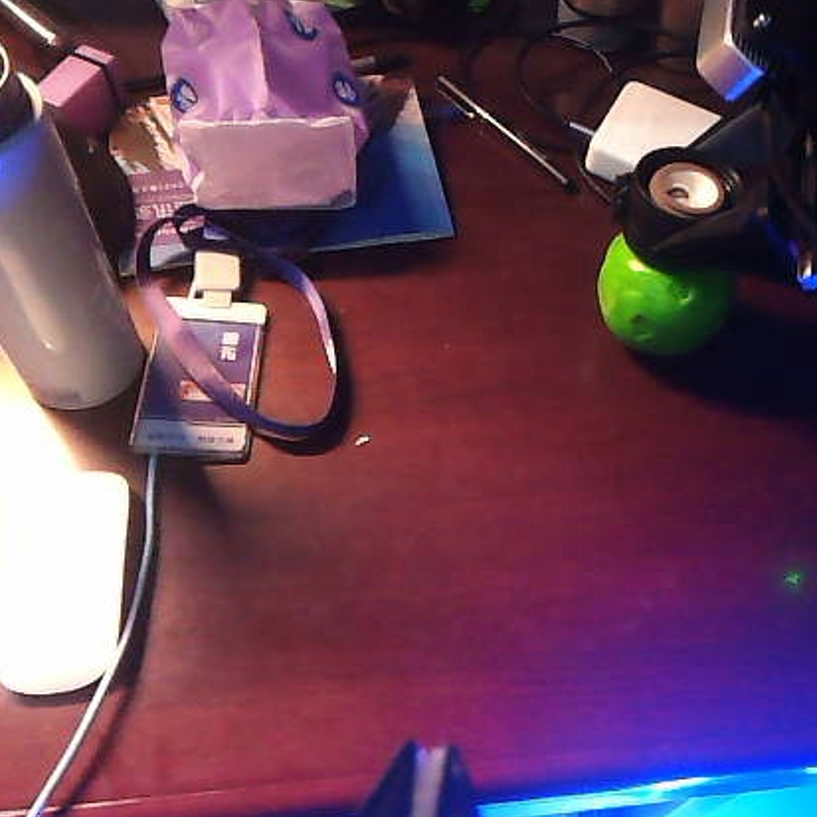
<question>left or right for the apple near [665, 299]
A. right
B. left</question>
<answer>A.</answer>
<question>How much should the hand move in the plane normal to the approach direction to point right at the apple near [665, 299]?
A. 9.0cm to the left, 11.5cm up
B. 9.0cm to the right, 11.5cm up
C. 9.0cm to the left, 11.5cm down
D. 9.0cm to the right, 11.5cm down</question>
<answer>D.</answer>
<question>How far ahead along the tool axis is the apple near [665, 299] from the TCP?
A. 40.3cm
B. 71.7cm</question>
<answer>A.</answer>
